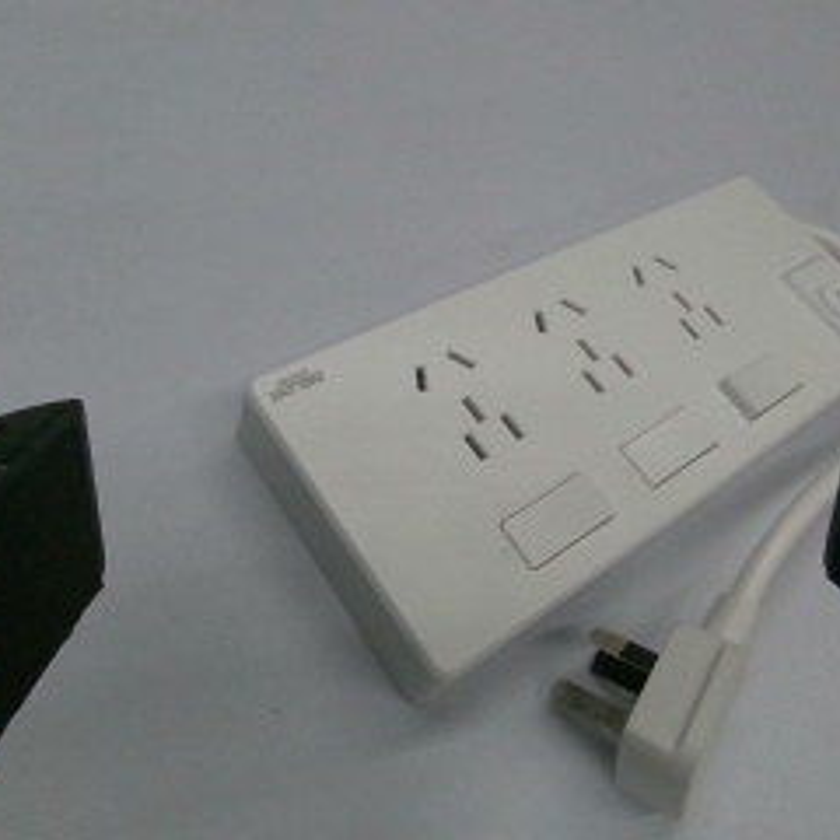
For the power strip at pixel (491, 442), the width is 8.5 cm.
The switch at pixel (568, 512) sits 18.9 cm from the camera.
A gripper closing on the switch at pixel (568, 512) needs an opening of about 1.4 cm.
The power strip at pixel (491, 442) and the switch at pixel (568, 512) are 2.6 cm apart.
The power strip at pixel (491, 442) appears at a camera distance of 19.5 cm.
